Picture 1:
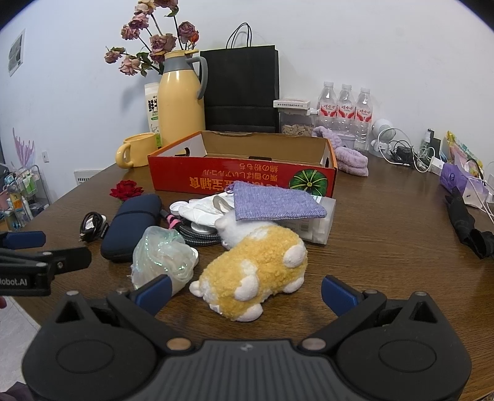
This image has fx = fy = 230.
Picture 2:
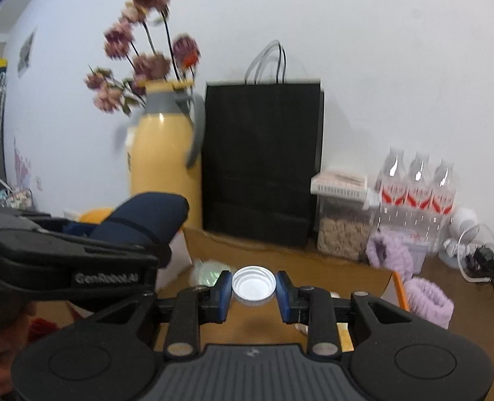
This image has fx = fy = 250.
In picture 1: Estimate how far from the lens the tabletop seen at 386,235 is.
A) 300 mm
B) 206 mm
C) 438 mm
A) 300 mm
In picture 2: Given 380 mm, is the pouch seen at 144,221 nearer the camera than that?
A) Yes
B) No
A) Yes
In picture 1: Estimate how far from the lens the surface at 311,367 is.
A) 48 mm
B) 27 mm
A) 48 mm
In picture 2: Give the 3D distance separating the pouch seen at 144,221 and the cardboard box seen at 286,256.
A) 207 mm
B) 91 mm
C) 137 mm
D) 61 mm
A) 207 mm
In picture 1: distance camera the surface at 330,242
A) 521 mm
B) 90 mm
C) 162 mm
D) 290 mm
D) 290 mm
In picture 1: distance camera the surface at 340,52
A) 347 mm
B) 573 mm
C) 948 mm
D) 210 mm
B) 573 mm
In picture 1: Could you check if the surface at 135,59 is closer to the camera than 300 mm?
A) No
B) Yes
A) No
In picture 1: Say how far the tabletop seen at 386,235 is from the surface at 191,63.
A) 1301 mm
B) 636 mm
B) 636 mm
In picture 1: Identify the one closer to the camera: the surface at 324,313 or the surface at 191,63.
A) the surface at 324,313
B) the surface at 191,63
A) the surface at 324,313
